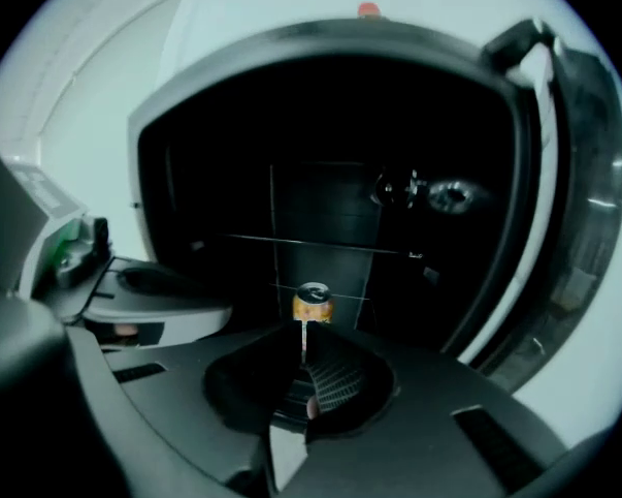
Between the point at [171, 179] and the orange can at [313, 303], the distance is 25 cm.
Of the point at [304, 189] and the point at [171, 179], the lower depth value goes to the point at [171, 179].
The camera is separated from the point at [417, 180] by 12 cm.
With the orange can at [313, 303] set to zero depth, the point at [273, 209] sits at 18 cm.
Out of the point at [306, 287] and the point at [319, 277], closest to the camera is the point at [306, 287].
